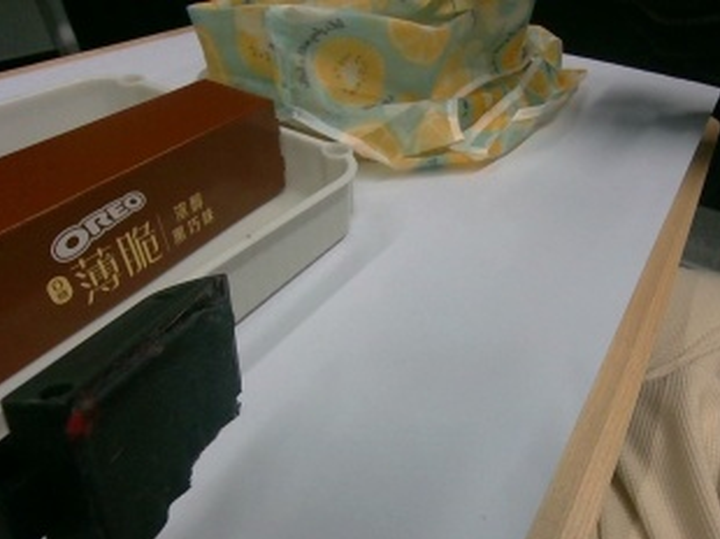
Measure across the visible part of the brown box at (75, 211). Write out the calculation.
Actual span ~ 7.1 cm
Edges: (32, 146), (130, 293)
Span in the image = sqrt((130 - 32)**2 + (293 - 146)**2) = 177 px
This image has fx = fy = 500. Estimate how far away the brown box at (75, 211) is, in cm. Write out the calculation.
Distance from the camera = focal length * actual span / span in the image = 500 * 7.1 / 177 = 20.1 cm
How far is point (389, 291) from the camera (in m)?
0.241
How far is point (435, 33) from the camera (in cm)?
31.4
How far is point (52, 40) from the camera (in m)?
1.555
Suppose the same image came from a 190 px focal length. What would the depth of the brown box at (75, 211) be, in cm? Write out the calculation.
Distance from the camera = focal length * actual span / span in the image = 190 * 7.1 / 177 = 7.6 cm
